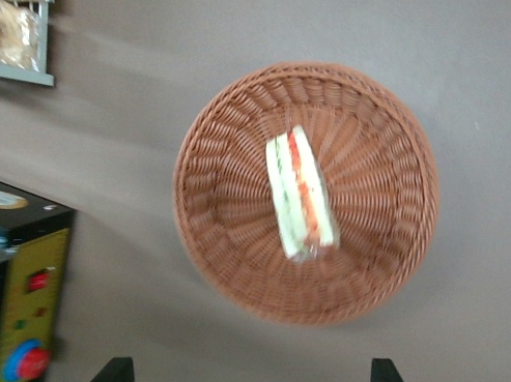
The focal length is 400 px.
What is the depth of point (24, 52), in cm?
44.4
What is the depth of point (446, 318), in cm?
51.0
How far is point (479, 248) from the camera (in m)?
0.48
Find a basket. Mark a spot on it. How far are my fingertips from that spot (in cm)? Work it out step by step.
Where the fingertips would meet: pixel (255, 363), depth ≈ 16.3 cm
Basket: pixel (373, 154), depth ≈ 45.8 cm
Ahead = object depth - fingertip depth = 45.8 - 16.3 = 29.5 cm
Right of the fingertips ≈ 11.2 cm
Down from the fingertips ≈ -14.4 cm
Straight-line distance = sqrt(ahead^2 + right^2 + down^2) = sqrt(29.5^2 + 11.2^2 + (-14.4)^2) = 34.7 cm
